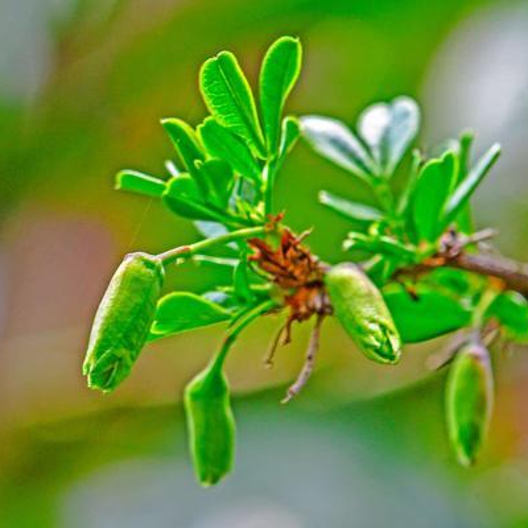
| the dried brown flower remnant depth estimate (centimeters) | 16.1 |
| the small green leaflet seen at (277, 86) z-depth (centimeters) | 15.8 |
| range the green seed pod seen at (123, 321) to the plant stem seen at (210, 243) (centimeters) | 1.3 |
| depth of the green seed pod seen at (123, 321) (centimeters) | 14.6 |
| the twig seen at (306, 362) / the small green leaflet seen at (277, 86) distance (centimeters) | 2.7 |
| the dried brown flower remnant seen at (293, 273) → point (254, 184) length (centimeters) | 1.0 |
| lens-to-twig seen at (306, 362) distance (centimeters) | 16.0 |
